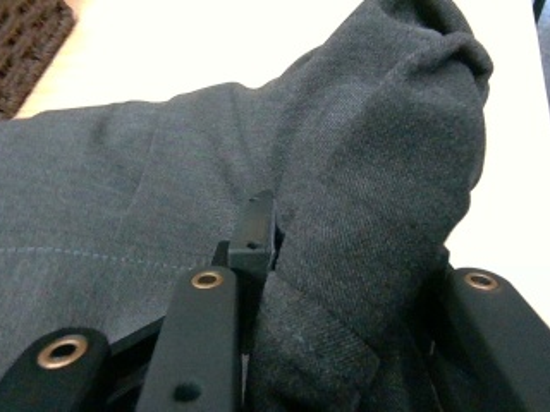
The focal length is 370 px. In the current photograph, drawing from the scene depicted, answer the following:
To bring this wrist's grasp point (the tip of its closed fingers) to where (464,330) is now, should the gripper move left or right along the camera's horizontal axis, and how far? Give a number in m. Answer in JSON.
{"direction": "right", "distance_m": 0.020}

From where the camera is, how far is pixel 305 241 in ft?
0.230

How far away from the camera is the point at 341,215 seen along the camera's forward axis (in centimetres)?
6.8

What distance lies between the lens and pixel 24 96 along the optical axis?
0.264 metres

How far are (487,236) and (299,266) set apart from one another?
0.110 meters

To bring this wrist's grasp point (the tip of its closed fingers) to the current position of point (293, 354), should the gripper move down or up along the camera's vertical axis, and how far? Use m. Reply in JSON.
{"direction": "down", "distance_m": 0.019}

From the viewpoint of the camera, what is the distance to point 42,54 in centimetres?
27.4

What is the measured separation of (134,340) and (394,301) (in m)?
0.047

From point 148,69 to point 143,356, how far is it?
8.88 inches

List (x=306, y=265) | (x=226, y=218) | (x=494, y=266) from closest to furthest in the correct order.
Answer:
(x=306, y=265), (x=226, y=218), (x=494, y=266)

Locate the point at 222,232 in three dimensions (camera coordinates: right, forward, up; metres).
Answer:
(-0.015, 0.108, -0.008)

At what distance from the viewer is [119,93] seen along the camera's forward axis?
0.805 ft

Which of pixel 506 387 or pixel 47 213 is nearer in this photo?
pixel 506 387

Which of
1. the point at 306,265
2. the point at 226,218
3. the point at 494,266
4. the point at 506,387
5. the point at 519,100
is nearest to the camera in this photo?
the point at 506,387

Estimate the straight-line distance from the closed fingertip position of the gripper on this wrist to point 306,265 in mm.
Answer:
44

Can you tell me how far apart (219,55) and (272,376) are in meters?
0.219

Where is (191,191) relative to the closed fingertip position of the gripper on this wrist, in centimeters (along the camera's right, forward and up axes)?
(-3.9, 1.0, 1.1)

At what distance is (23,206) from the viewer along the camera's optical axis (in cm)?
12.7

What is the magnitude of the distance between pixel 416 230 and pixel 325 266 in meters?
0.017

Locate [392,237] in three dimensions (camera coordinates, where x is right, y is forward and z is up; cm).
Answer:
(2.0, 6.4, -0.6)

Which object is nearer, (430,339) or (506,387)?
(506,387)

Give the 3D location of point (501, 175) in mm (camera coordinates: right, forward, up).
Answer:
(96, 156, 13)

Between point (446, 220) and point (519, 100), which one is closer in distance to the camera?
point (446, 220)

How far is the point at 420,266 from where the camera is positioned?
0.066m

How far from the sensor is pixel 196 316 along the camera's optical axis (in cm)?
6.2

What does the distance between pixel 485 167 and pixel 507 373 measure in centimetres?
13.2

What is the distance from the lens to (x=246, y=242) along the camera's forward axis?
0.080 metres
